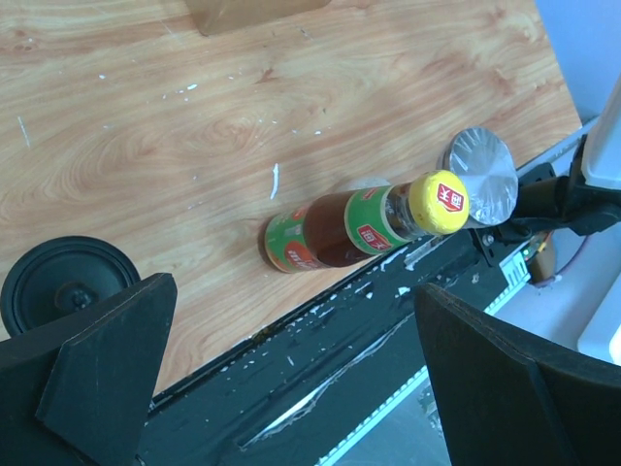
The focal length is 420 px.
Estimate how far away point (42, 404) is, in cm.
7.5
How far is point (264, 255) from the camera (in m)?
0.367
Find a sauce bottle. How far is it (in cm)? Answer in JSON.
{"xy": [357, 223], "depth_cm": 24.8}
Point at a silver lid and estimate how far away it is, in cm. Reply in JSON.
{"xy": [476, 155], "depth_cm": 28.1}
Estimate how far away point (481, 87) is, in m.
0.543
